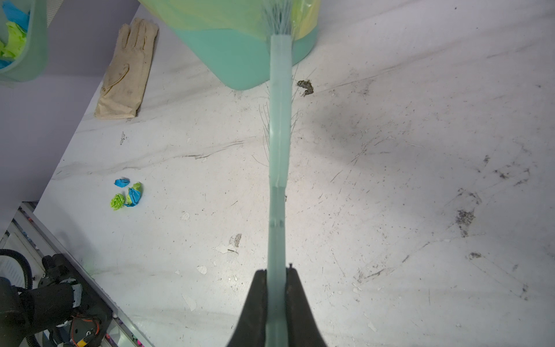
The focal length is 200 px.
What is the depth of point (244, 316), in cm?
6.7
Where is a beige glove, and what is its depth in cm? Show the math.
Location: (126, 76)
Endpoints: (115, 119), (142, 19)
Apparent span = √((142 − 115)² + (119 − 19)²) = 104 px
Actual span ≈ 24.1 cm
Distance = focal length × actual span ÷ apparent span = 200 × 24.1 ÷ 104 = 46.3 cm
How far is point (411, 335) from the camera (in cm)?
20.6
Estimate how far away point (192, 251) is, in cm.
30.7
